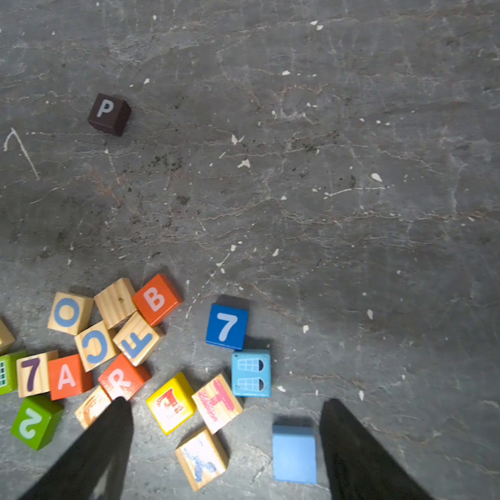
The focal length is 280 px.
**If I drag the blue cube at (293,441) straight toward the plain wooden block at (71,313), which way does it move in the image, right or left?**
left

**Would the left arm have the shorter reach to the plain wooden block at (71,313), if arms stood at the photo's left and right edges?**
yes

